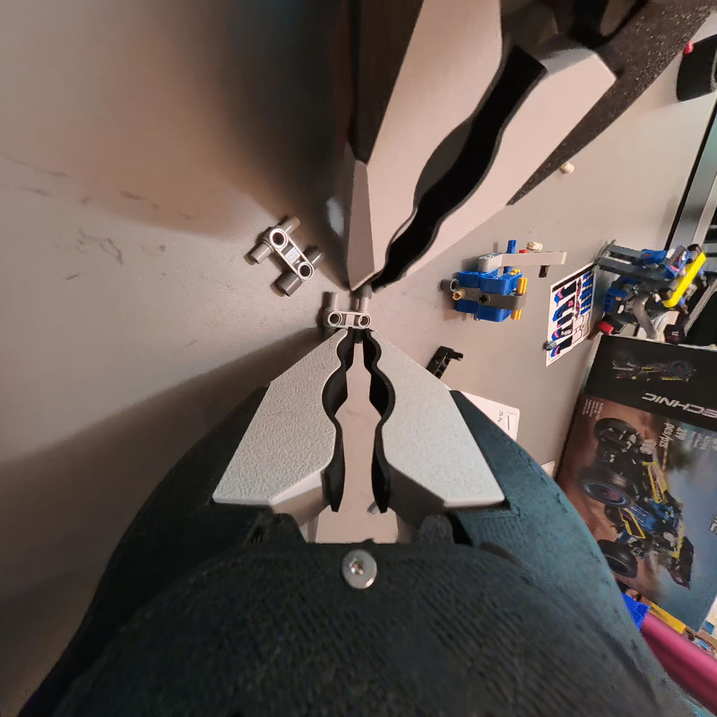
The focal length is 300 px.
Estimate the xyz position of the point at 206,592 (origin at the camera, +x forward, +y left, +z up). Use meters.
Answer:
(0.047, 0.024, -0.036)

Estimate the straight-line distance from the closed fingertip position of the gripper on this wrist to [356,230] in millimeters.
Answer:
52

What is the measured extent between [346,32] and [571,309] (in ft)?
0.910

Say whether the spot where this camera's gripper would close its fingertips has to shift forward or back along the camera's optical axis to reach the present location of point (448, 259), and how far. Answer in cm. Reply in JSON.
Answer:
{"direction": "forward", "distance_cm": 2.8}

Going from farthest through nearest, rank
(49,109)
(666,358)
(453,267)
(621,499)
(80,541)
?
1. (621,499)
2. (666,358)
3. (453,267)
4. (80,541)
5. (49,109)

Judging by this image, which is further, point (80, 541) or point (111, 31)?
point (80, 541)

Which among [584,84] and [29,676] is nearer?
[584,84]

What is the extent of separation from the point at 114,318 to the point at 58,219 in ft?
0.102

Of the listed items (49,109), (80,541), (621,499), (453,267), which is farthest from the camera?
(621,499)

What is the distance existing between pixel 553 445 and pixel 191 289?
0.395m

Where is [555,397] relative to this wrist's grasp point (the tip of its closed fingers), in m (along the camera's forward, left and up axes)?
(0.164, -0.207, -0.056)

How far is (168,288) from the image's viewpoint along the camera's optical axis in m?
0.108

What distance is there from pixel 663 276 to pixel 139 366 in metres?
0.376

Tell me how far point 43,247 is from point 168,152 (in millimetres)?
47

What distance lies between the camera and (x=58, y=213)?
89 millimetres

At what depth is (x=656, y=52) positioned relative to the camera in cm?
8.0

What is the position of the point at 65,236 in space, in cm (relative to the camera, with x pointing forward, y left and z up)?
(9.1, 8.8, 3.7)

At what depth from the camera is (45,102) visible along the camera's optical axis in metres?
0.082

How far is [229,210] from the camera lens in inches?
4.43

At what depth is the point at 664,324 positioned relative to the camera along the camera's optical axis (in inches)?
11.23

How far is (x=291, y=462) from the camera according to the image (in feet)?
0.235

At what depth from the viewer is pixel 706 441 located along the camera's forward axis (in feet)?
0.883

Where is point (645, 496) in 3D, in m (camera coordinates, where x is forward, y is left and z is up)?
(0.304, -0.290, -0.139)

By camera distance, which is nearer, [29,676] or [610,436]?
[29,676]

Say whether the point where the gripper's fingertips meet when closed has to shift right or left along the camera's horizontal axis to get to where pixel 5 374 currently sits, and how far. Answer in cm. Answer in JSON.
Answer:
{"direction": "left", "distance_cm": 10.7}

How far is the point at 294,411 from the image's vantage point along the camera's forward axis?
0.281ft

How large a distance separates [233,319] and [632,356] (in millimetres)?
385
